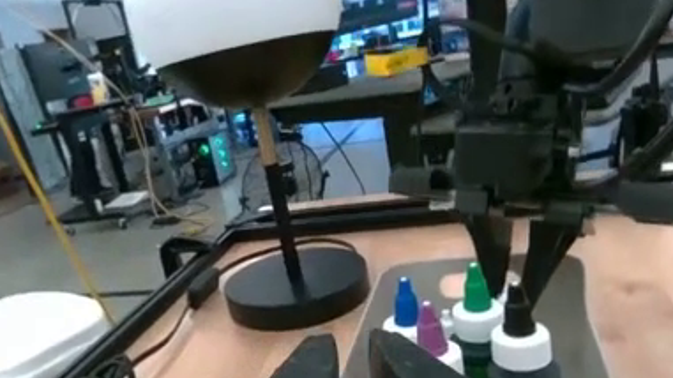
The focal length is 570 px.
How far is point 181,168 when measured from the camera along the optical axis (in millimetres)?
4368

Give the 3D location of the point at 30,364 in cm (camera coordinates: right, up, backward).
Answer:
(-62.3, -35.6, -108.9)

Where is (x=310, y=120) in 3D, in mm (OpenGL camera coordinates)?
(-63, 152, -1323)

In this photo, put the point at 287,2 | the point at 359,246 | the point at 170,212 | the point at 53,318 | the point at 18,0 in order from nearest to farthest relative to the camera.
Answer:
the point at 287,2, the point at 359,246, the point at 53,318, the point at 170,212, the point at 18,0

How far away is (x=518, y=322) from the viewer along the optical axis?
0.927ft

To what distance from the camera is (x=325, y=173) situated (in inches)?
136.28

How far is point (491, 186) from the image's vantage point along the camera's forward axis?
348 mm

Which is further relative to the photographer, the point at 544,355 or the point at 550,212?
the point at 550,212

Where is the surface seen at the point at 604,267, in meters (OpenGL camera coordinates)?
(0.255, -0.076, -0.560)

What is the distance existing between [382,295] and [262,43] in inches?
8.92

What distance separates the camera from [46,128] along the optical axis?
3.97 meters

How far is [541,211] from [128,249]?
348.6 cm

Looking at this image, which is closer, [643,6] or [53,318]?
[643,6]

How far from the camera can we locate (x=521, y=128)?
336mm

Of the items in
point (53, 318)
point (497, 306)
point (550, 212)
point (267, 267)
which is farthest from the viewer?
point (53, 318)

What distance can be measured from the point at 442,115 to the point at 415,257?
0.56 meters

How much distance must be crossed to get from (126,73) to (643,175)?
3.90 metres

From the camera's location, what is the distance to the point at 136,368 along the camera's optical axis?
1.662 feet

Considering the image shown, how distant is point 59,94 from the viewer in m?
4.17

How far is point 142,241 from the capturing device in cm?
363.4

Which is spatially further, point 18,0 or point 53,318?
point 18,0

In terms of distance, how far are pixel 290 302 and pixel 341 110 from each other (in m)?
0.78

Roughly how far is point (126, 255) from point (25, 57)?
183.1 cm
